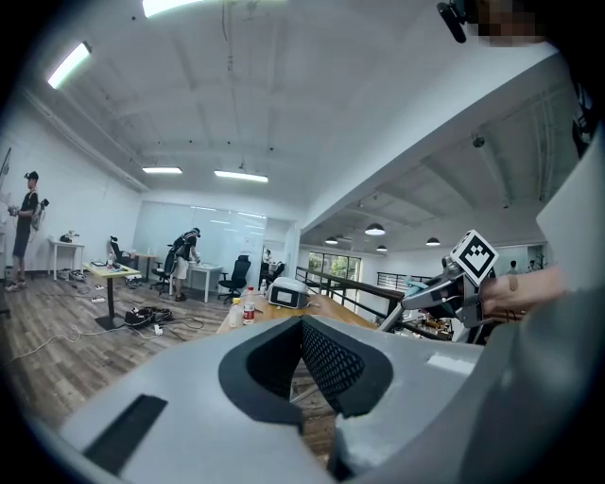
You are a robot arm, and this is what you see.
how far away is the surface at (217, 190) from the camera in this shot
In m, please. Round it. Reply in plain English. About 3.9 m from the camera.
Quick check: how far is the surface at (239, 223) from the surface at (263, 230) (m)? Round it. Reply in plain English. The distance is about 0.7 m.
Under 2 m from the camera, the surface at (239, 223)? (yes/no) No
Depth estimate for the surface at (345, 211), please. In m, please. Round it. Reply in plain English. It's roughly 5.8 m from the lens.
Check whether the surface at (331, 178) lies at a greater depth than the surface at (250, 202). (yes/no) No
